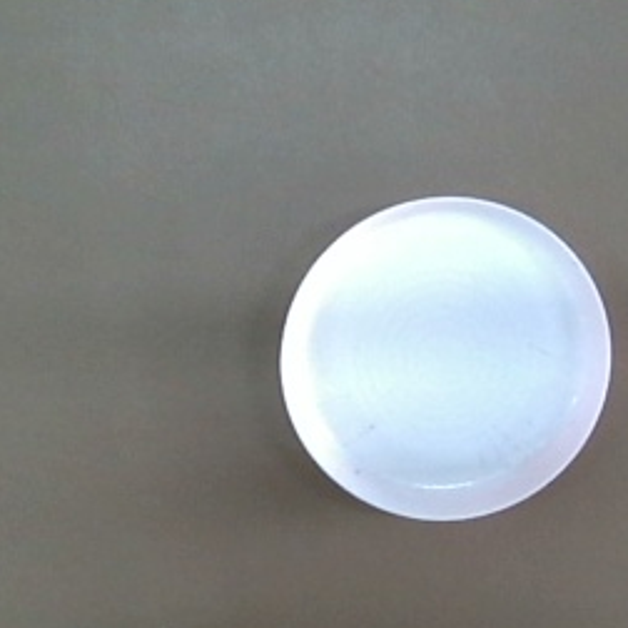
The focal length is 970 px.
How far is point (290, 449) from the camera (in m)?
0.571
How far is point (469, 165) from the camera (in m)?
0.531
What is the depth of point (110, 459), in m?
0.570
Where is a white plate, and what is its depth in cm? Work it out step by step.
Pixel: (447, 355)
Opposite edges: (280, 358), (611, 358)
Span in pixels = 611 − 280 = 331 px
Physical span ≈ 18.6 cm
Depth = focal length × physical span / span in pixels = 970 × 18.6 / 331 = 54.5 cm
